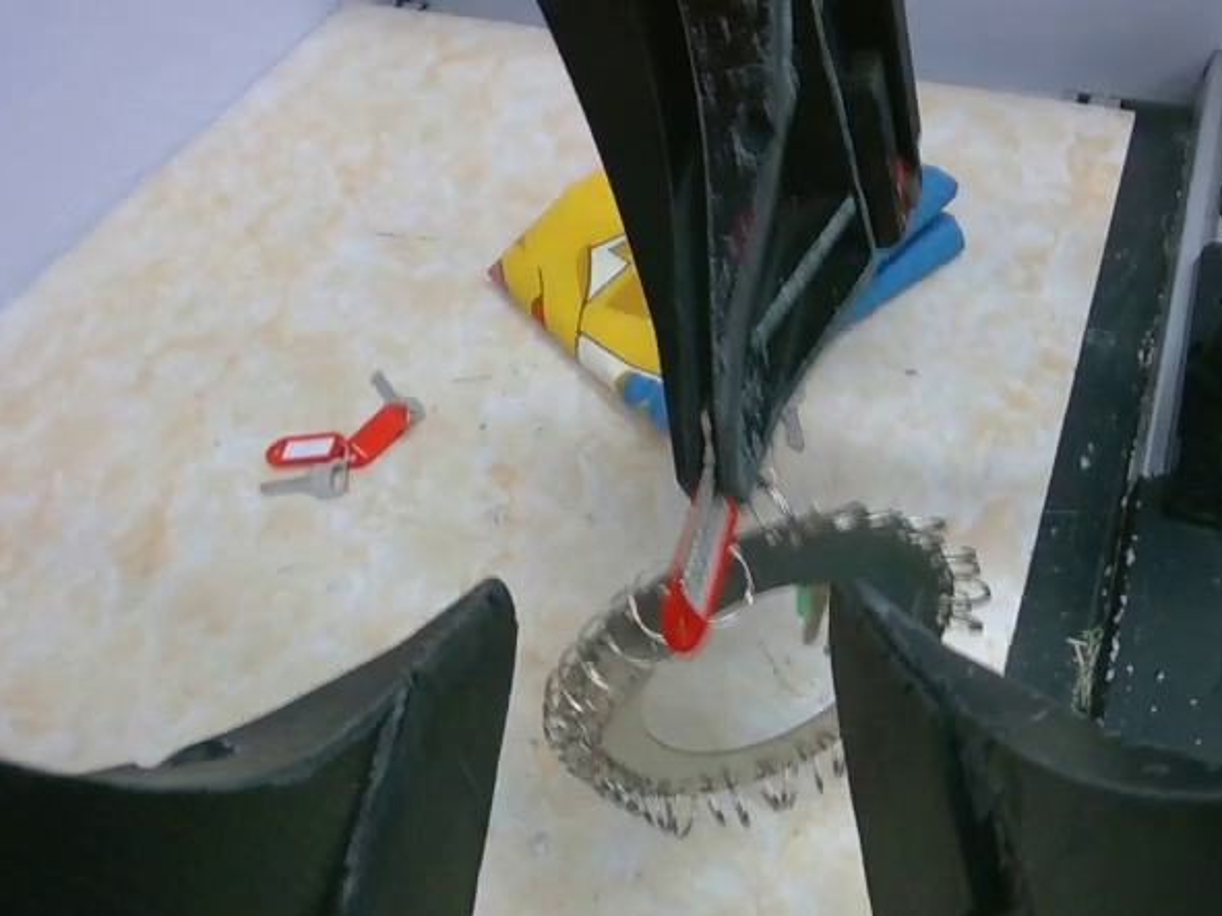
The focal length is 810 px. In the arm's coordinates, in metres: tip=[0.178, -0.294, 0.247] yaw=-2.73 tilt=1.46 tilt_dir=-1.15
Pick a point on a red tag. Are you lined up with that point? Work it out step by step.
Red tag: at (695, 579)
Going straight down, the gripper lands at: (749, 844)
Error right in the image: about 0.001 m
Error up in the image: about 0.020 m
Image right, in the arm's axes = (cos(yaw), sin(yaw)) = (cos(-2.73), sin(-2.73)) = (-0.916, -0.400)
Image up, in the arm's axes = (-sin(yaw), cos(yaw)) = (0.400, -0.916)
Move = error right * image right + error up * image up = 0.001 * (-0.916, -0.400) + 0.020 * (0.400, -0.916) = (0.007, -0.019) m
Goal = tip + move = (0.178, -0.294) + (0.007, -0.019) = (0.185, -0.313) m
Distance to move = sqrt(0.007^2 + (-0.019)^2) = 0.02025 m
Lined up (within 0.02 m)? 0.02025 >= 0.02, so no
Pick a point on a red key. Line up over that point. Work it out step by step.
Red key: at (323, 445)
Going straight down, the gripper lands at: (749, 844)
Error right in the image: about -0.237 m
Error up in the image: about 0.218 m
Image right, in the arm's axes = (cos(yaw), sin(yaw)) = (cos(-2.73), sin(-2.73)) = (-0.916, -0.400)
Image up, in the arm's axes = (-sin(yaw), cos(yaw)) = (0.400, -0.916)
Move = error right * image right + error up * image up = -0.237 * (-0.916, -0.400) + 0.218 * (0.400, -0.916) = (0.304, -0.105) m
Goal = tip + move = (0.178, -0.294) + (0.304, -0.105) = (0.482, -0.399) m
Distance to move = sqrt(0.304^2 + (-0.105)^2) = 0.322 m
Lined up before the move (within 0.02 m)? 0.322 >= 0.02, so no
